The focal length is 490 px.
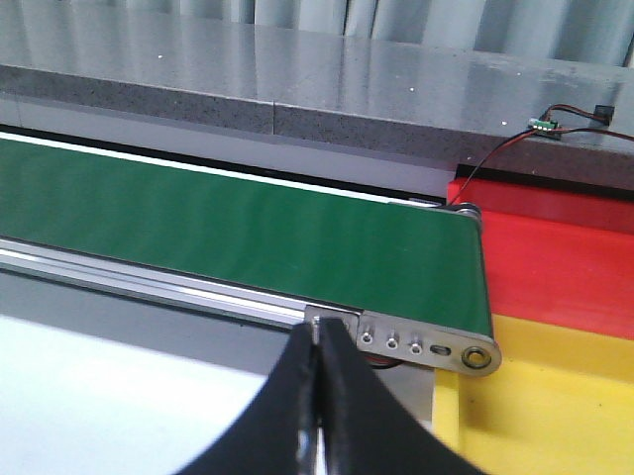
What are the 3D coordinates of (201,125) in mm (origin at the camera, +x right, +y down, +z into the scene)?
(-140, -126, 609)

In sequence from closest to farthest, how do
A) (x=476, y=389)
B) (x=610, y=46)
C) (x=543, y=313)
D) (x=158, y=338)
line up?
1. (x=476, y=389)
2. (x=158, y=338)
3. (x=543, y=313)
4. (x=610, y=46)

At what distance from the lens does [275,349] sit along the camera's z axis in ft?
1.170

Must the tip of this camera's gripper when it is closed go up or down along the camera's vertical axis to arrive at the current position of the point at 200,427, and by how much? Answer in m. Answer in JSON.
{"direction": "down", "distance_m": 0.089}

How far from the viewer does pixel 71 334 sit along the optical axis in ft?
1.167

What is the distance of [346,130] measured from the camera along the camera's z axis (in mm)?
563

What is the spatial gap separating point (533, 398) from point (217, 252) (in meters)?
0.235

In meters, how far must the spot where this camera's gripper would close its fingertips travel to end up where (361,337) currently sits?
0.180

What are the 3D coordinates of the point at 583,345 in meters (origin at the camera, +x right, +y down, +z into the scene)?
(0.192, 0.085, 0.350)

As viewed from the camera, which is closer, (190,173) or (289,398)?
(289,398)

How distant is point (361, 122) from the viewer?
1.820ft

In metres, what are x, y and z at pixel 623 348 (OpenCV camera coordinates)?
(0.217, 0.086, 0.345)

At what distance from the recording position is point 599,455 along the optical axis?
29.4 centimetres

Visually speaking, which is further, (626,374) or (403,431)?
(626,374)

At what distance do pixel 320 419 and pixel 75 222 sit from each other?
31.7 cm

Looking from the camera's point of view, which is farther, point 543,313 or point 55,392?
point 543,313

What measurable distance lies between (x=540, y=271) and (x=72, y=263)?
402mm

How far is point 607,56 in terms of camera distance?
41.05 inches

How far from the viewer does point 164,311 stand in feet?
1.264

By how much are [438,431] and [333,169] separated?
385 millimetres

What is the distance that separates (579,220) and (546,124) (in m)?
0.115

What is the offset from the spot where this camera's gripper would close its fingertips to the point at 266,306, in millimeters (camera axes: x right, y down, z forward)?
(-32, 18, 186)

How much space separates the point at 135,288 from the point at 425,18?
3.323 ft

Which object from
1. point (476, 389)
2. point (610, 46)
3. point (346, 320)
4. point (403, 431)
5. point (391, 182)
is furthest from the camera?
point (610, 46)

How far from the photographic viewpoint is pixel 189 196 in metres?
0.404

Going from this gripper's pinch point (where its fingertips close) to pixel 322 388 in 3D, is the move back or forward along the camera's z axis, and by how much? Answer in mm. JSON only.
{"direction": "back", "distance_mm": 26}

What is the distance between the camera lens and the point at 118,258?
1.046ft
